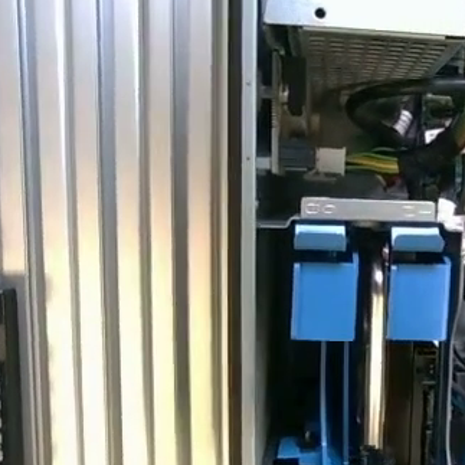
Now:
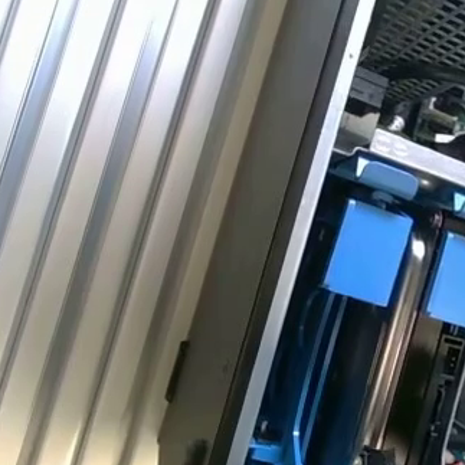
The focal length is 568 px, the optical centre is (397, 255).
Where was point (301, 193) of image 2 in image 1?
[242, 279]
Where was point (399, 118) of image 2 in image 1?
[405, 112]
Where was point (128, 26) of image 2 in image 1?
[156, 106]
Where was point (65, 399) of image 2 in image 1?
[196, 414]
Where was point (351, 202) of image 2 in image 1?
[296, 265]
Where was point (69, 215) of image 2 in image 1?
[158, 273]
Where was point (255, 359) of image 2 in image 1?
[241, 413]
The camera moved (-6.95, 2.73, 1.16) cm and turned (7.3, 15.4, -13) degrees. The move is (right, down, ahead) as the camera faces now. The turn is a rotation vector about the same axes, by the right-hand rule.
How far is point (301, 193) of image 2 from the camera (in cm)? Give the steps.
In image 1: (242, 279)
Lens distortion: small
Without the rotation = (242, 279) rotated by (-7.3, -15.4, 13) degrees = (48, 300)
Shift in x = 48 − 301 = -253 px
Pixels from centre = 48 − 397 = -349 px
Depth = (focal length × move right − pixels from centre × move ahead) ÷ shift = (568 × (-6.95) − (-349) × 1.16) ÷ (-253) = (-3947.6 − (-404.84)) ÷ (-253) = -3542.76 ÷ (-253) = 14.0 cm
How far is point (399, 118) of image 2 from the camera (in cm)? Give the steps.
In image 1: (405, 112)
Lens distortion: small
Without the rotation = (405, 112) rotated by (-7.3, -15.4, 13) degrees = (276, 172)
Shift in x = 276 − 399 = -123 px
Pixels from centre = 276 − 397 = -121 px
Depth = (focal length × move right − pixels from centre × move ahead) ÷ shift = (568 × (-6.95) − (-121) × 1.16) ÷ (-123) = (-3947.6 − (-140.36)) ÷ (-123) = -3807.24 ÷ (-123) = 31.0 cm
